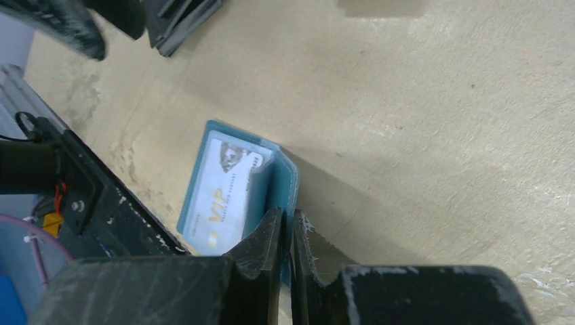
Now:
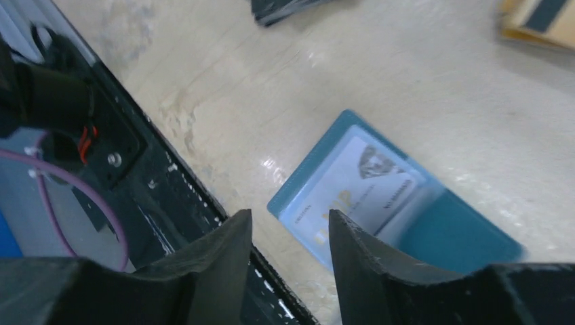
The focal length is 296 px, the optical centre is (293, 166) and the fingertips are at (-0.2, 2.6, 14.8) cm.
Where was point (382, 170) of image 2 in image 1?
[236, 158]
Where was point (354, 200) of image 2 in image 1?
[225, 194]
